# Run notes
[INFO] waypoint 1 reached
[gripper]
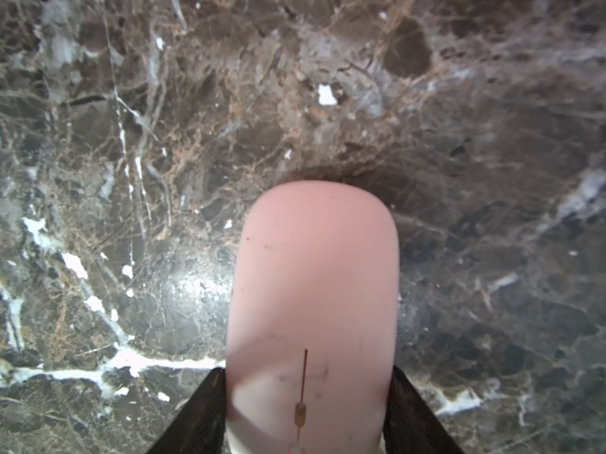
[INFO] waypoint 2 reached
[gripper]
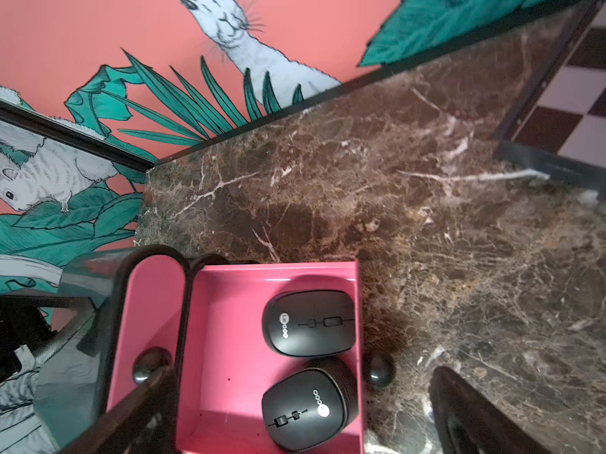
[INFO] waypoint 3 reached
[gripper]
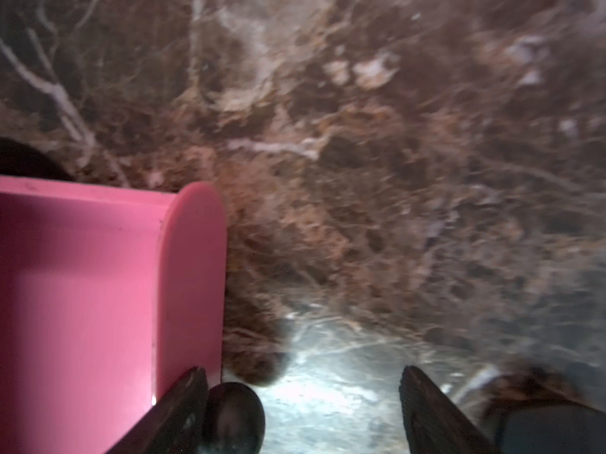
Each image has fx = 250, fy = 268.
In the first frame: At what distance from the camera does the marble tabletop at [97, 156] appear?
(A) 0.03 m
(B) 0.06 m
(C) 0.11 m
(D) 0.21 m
C

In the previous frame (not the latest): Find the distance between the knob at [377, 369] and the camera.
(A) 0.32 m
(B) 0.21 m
B

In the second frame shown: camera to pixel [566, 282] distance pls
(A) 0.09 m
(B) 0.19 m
B

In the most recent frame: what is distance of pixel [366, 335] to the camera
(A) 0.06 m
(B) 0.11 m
B

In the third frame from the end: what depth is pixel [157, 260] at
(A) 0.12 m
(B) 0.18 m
A

